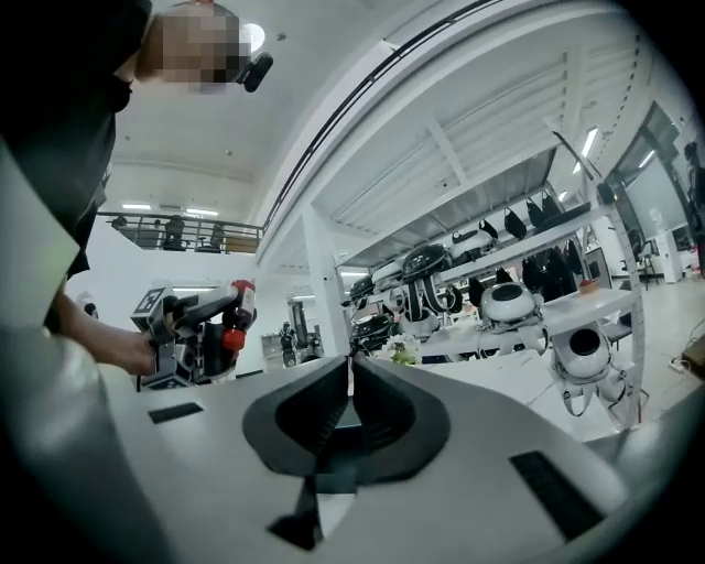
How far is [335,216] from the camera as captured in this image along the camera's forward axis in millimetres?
2535

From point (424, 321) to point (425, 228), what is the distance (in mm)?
695

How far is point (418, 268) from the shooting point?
0.934m

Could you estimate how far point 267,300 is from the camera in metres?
4.518

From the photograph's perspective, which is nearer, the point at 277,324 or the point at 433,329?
the point at 433,329

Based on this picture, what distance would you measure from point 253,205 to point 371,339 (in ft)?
18.624

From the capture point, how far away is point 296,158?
341.0cm

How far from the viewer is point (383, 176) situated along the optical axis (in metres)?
1.892

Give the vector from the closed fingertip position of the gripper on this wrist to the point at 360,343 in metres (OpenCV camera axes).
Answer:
(0.065, 0.442, 1.100)

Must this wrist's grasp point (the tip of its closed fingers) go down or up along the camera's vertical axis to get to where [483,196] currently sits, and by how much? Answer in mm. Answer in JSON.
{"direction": "up", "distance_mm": 578}

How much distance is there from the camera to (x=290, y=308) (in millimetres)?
4729

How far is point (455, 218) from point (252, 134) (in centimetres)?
455.9

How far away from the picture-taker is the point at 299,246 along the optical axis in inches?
111.13

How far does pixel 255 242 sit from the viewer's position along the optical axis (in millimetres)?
3695

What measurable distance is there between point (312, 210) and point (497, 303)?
6.005 ft

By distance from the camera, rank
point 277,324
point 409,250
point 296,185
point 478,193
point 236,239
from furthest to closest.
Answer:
point 277,324 > point 236,239 > point 296,185 > point 409,250 > point 478,193

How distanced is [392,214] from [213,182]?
17.458ft

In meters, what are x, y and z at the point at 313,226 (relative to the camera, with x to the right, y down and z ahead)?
(-0.420, -0.544, 1.697)

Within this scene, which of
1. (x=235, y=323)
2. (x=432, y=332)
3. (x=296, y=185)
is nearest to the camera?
(x=235, y=323)

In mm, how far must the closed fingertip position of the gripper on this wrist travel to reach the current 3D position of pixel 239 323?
181

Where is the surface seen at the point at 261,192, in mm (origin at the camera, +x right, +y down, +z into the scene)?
(-2729, -2552, 4294)

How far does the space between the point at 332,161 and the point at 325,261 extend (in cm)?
102.6

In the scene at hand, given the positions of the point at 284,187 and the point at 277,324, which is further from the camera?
the point at 277,324

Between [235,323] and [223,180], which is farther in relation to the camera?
[223,180]

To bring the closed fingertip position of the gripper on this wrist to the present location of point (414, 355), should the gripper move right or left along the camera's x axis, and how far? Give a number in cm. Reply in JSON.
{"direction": "right", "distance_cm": 22.5}

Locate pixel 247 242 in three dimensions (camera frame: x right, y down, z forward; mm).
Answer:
(-2551, -838, 3586)

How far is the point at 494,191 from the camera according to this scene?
0.801 meters
